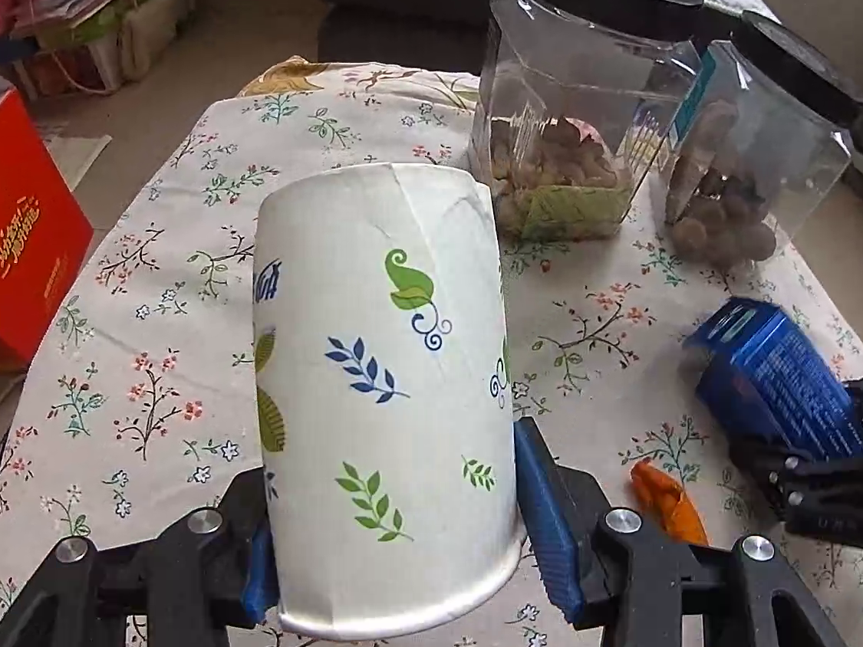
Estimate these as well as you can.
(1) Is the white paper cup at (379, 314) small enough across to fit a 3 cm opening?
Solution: no
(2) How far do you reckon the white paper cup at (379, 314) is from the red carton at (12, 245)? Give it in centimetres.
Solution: 58.4 cm
